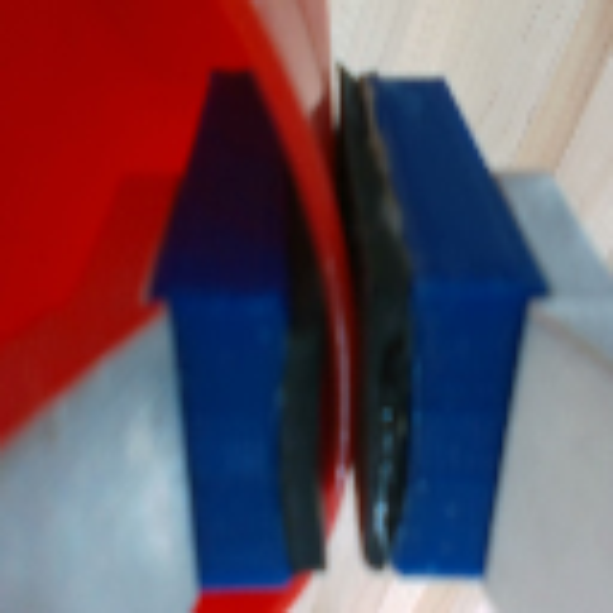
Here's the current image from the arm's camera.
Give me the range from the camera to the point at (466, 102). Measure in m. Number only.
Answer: 0.380
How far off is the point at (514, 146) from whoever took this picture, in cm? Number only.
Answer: 39.6
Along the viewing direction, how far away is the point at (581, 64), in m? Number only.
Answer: 0.376
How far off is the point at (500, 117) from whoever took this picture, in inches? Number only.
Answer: 15.2
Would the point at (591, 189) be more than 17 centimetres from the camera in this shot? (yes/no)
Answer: Yes
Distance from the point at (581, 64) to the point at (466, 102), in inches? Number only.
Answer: 2.9
